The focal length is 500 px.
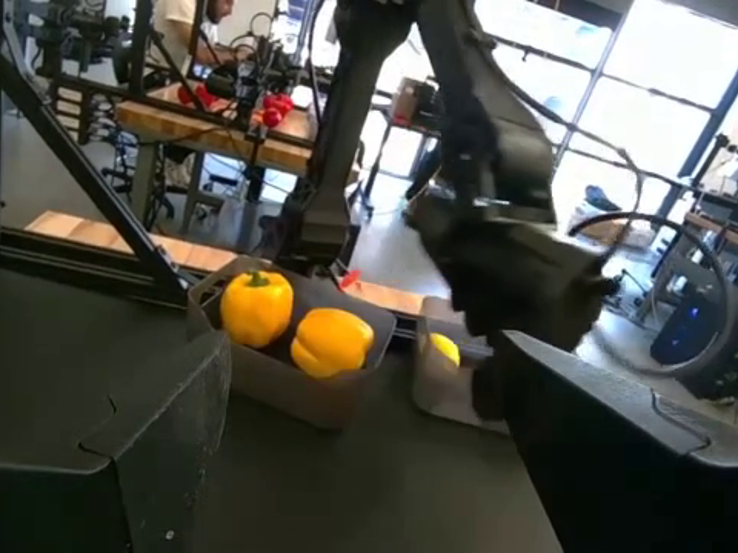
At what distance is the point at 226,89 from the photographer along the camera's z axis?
1516 mm

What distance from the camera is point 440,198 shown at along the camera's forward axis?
384mm

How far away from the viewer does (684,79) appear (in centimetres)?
458.8

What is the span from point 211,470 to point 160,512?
0.366 m

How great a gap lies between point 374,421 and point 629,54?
5.023 meters

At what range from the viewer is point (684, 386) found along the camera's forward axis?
9.519 ft

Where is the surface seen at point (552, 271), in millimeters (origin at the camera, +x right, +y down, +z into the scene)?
(112, -3, 316)

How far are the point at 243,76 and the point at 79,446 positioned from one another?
1623 mm

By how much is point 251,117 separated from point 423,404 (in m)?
1.340

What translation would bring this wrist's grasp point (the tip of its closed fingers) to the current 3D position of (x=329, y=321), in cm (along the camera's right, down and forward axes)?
(-4.4, 3.0, 41.2)

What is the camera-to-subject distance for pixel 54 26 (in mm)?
1498

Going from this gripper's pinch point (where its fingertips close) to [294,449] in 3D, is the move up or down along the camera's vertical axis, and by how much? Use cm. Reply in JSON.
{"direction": "down", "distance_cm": 13.9}

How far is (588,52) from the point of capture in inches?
175.39

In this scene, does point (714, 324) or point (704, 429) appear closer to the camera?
point (704, 429)

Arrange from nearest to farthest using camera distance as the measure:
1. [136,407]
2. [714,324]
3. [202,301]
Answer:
[136,407], [202,301], [714,324]

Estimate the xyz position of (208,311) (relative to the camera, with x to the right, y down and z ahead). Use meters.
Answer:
(-0.169, 0.036, 0.514)

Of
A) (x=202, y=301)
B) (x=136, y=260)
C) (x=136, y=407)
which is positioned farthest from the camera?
(x=136, y=260)

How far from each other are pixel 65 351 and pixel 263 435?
0.686 ft

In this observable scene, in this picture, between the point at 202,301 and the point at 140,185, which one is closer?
the point at 202,301

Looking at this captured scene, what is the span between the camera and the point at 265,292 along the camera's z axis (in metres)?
0.523

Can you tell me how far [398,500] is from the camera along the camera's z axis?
1.434 ft

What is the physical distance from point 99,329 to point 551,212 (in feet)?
1.461

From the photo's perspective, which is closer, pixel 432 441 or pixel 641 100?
pixel 432 441

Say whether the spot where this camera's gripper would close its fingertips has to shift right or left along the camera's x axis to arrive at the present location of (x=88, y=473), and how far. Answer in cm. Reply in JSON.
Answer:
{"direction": "left", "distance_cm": 3.2}

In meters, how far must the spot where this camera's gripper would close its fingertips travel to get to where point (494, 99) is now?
0.304

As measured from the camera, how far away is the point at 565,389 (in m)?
0.083

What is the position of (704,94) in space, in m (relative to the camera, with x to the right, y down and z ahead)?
(2.977, -1.621, 4.642)
